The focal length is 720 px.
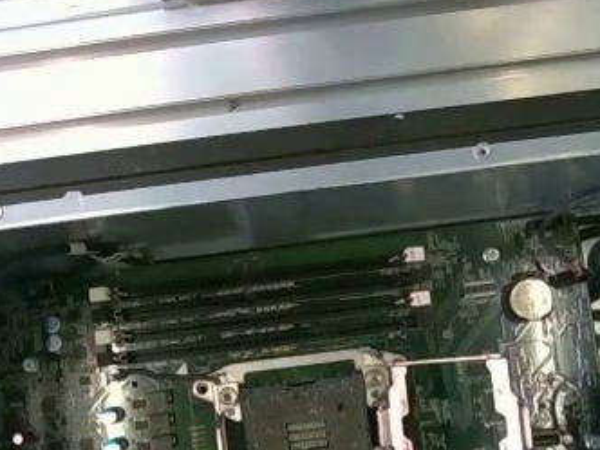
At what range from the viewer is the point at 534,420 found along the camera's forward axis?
0.335m

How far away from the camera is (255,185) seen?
0.664 feet

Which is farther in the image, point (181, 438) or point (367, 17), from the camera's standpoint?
point (367, 17)

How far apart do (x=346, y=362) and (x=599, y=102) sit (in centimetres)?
17.5

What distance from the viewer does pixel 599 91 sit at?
20.8 centimetres

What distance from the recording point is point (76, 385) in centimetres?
33.5

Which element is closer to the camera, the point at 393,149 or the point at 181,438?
the point at 393,149

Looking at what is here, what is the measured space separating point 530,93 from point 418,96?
0.186ft

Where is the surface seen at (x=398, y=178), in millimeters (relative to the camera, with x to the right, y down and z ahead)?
(27, -13, 203)

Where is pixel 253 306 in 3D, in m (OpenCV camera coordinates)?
(-0.022, 0.039, 0.342)

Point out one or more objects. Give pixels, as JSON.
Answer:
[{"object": "cpu cover", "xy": [512, 434]}]

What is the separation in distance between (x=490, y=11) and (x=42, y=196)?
281 millimetres

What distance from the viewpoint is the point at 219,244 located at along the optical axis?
0.341 m

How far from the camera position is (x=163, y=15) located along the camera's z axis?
1.298ft

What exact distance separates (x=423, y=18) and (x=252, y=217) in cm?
17.5

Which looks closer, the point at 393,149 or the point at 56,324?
the point at 393,149

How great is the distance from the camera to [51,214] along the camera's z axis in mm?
201

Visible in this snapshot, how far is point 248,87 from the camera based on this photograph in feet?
1.269
